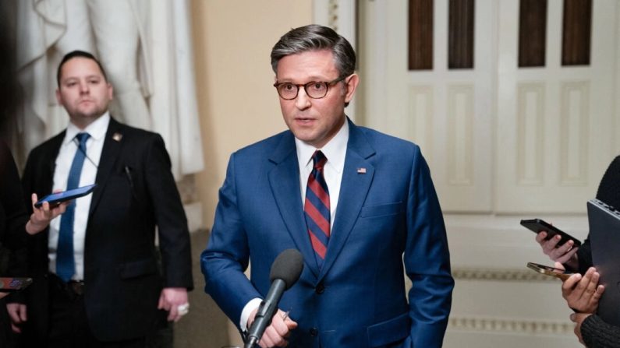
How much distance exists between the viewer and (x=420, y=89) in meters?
3.88

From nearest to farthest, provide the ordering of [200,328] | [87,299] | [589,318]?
[589,318] < [87,299] < [200,328]

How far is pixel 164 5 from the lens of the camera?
3.27 meters

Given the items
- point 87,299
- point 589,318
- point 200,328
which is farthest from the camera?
point 200,328

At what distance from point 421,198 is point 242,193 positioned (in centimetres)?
49

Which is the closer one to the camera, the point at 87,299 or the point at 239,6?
the point at 87,299

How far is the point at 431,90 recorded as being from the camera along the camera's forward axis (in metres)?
3.87

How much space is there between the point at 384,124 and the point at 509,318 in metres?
1.31

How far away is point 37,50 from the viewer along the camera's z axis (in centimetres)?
292

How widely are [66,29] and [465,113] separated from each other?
7.08 feet

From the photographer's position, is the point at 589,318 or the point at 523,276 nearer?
the point at 589,318

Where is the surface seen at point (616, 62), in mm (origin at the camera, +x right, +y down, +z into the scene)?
(1654, -602, 3637)

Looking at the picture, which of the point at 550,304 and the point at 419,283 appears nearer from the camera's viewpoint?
the point at 419,283

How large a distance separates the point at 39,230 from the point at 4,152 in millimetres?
472

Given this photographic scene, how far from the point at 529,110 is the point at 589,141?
1.20ft

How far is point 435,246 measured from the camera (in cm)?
181

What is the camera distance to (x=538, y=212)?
3828 mm

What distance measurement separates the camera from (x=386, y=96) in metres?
3.92

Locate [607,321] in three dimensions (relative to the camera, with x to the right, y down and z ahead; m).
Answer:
(0.76, 0.38, 1.73)

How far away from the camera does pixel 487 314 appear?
387cm

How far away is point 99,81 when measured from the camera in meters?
2.85

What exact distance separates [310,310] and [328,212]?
0.26m

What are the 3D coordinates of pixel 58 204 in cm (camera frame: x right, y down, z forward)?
(-86, 10, 231)
